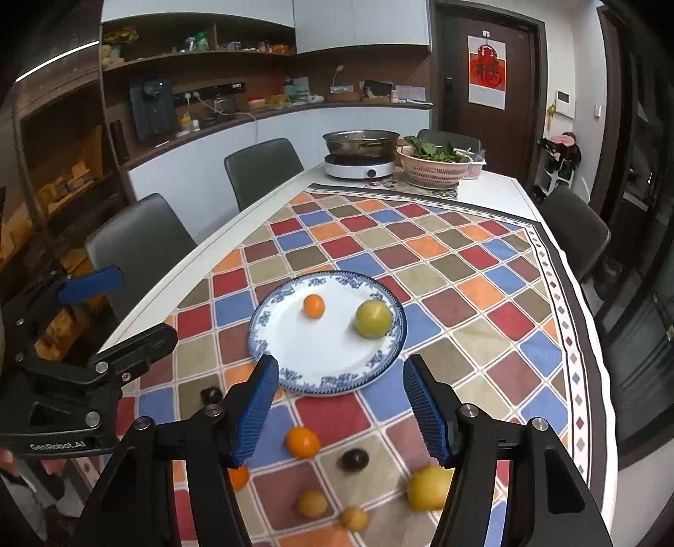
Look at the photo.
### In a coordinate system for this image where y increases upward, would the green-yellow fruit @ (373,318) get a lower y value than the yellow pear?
no

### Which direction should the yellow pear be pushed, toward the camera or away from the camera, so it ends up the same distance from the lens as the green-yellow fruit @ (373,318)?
away from the camera

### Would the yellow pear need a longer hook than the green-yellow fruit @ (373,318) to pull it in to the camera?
no

